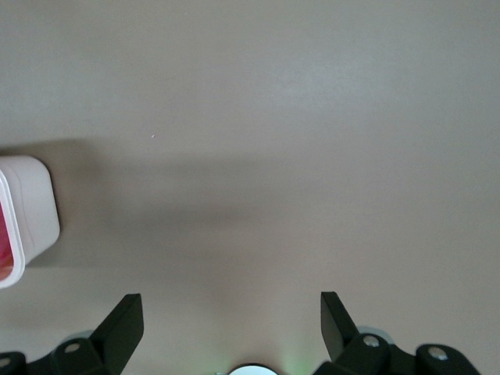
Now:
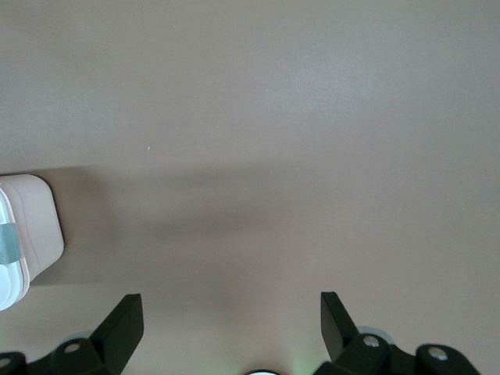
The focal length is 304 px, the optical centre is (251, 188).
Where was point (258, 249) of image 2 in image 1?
[257, 244]
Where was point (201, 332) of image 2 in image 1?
[194, 323]
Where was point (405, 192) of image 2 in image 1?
[407, 195]
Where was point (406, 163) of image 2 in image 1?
[410, 167]
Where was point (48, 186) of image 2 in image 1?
[46, 169]
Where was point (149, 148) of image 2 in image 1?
[153, 135]
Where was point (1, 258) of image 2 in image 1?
out of view
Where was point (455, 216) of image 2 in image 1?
[454, 222]
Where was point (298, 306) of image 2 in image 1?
[294, 302]
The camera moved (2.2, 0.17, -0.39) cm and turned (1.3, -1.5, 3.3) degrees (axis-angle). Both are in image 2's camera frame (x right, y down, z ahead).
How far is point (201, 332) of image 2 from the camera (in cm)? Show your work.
Match in image 1: (194, 323)
Lens distortion: small
Without the rotation = (194, 323) rotated by (-1.3, 1.5, -3.3) degrees = (210, 334)
Parallax in x = 210 − 201 = 9 px, too small to triangulate
Depth by eye ≈ 67.7 cm
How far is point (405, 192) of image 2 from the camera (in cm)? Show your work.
Match in image 1: (407, 195)
Lens distortion: small
Without the rotation = (407, 195) rotated by (-1.3, 1.5, -3.3) degrees = (418, 193)
Parallax in x = 418 − 405 = 13 px
Pixels from centre = 418 − 251 = 167 px
Depth = (focal length × move right − pixels from centre × move ahead) ÷ parallax = (304 × 2.2 − 167 × (-0.39)) ÷ 13 = (668.8 − (-65.13)) ÷ 13 = 733.93 ÷ 13 = 56.5 cm
